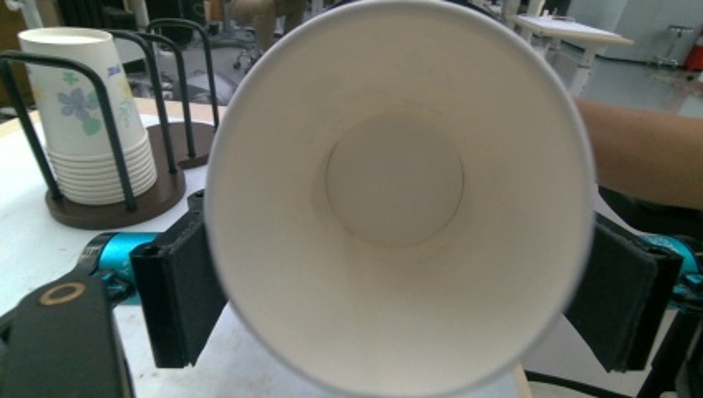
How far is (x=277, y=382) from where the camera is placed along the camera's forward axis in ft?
0.641

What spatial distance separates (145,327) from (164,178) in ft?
0.540

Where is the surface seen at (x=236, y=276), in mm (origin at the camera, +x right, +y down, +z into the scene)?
(-23, 15, 72)

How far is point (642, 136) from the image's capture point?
284 mm

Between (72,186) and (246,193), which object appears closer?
(246,193)

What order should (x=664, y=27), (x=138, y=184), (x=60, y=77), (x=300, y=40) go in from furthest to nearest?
(x=664, y=27) > (x=138, y=184) > (x=60, y=77) > (x=300, y=40)

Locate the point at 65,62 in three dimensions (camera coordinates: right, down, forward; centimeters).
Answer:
(-18.1, -8.7, 22.5)

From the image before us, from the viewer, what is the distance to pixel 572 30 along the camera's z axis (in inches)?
82.04

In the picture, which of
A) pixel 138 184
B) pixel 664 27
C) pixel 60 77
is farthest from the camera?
pixel 664 27

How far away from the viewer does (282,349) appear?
0.077m

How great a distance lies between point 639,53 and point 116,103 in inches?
183.78

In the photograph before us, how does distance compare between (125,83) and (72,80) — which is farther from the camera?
(125,83)

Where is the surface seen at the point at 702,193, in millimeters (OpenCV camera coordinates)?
(271, -5, 277)

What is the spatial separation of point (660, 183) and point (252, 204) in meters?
0.337

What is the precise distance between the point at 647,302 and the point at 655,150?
11.46 inches

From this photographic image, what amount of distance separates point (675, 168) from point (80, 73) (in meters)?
0.442

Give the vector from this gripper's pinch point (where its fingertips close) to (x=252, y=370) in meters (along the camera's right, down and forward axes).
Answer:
(-0.065, 0.088, 0.086)

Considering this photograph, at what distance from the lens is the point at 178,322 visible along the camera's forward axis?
0.222 ft

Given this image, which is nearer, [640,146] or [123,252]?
[123,252]

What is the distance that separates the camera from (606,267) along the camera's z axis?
71 mm

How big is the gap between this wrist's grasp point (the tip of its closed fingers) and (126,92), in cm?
26.2

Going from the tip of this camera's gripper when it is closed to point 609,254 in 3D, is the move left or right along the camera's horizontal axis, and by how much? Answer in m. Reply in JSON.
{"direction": "right", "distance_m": 0.041}

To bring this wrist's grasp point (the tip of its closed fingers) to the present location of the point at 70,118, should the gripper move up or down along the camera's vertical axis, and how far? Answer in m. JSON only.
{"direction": "up", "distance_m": 0.065}

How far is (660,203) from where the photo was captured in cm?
29.9

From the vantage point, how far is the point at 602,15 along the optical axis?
3393mm

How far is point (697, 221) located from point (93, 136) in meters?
0.484

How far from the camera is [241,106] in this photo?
0.071 meters
